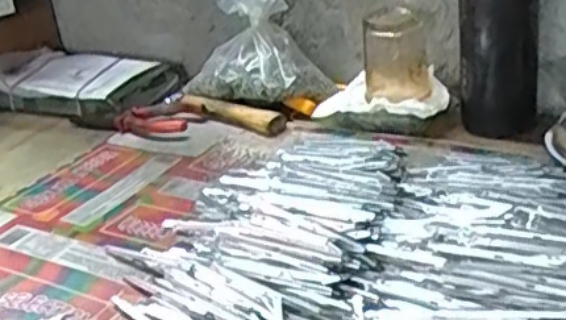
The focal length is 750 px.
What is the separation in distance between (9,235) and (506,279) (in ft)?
1.23

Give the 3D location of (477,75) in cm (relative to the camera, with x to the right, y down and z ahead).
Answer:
(16.5, -7.2, 64.0)

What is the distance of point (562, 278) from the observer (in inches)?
16.31

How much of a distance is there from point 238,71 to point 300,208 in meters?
0.25

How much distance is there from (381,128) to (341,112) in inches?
1.52

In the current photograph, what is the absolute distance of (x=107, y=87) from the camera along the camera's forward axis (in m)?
0.79

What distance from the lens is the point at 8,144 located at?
0.76m

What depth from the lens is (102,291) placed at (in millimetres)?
506

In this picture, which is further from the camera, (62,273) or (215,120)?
(215,120)

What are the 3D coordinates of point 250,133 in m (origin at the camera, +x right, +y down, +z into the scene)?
(-0.030, -0.025, 0.701)

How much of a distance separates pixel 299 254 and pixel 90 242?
17.6 centimetres

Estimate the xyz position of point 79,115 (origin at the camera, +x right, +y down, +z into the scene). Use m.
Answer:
(-0.213, -0.047, 0.786)

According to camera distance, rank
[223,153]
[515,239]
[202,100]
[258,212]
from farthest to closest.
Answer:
[202,100]
[223,153]
[258,212]
[515,239]

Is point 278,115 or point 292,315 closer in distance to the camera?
point 292,315

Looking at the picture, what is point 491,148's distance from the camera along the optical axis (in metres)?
0.63

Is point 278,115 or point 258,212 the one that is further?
point 278,115

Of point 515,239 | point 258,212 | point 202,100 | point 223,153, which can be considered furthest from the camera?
point 202,100

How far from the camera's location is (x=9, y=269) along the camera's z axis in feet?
1.76

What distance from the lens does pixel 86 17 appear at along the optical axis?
88.7 cm

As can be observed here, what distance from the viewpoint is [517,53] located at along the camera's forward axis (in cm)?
62.5

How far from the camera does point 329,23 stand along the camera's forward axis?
74.3cm

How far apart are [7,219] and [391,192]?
31.3 cm

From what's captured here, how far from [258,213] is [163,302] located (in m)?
0.09
